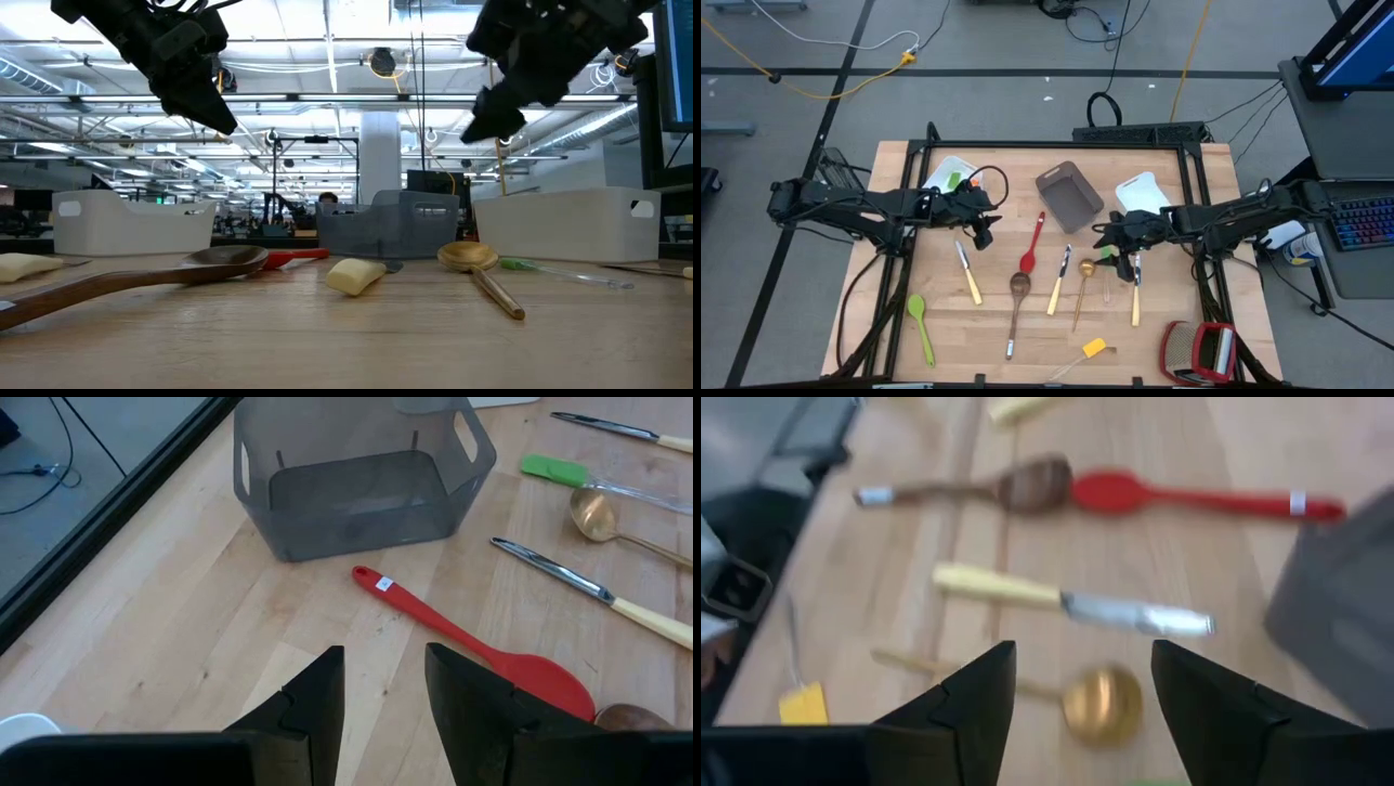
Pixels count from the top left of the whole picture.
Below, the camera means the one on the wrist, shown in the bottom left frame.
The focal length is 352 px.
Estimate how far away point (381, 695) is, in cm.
25.5
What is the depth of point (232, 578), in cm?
31.0
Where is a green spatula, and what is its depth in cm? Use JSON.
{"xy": [554, 471], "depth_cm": 34.9}
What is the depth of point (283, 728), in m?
0.058
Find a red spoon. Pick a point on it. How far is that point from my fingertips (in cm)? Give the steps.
Where the fingertips would meet: at (381, 656), depth ~ 11.0 cm
Red spoon: at (466, 635), depth ~ 26.2 cm
Ahead = object depth - fingertip depth = 26.2 - 11.0 = 15.2 cm
Right of the fingertips ~ 7.7 cm
Down from the fingertips ~ 1.1 cm
Total distance = sqrt(ahead**2 + right**2 + down**2) = sqrt(15.2**2 + 7.7**2 + 1.1**2) = 17.1 cm
